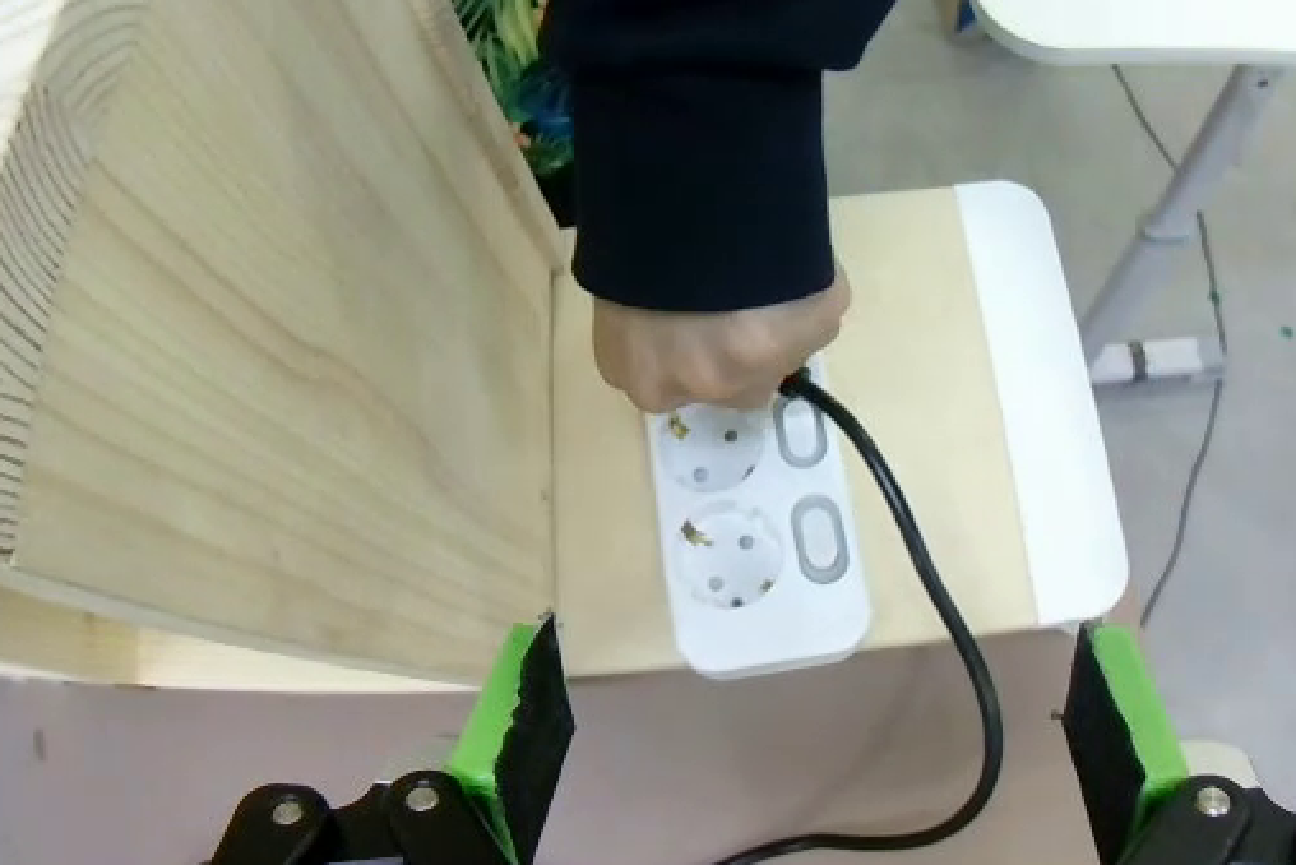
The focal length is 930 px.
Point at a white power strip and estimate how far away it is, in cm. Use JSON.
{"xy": [758, 534], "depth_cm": 31.8}
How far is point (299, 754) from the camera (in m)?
0.38
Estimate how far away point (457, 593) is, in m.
0.25
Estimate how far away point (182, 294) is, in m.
0.13
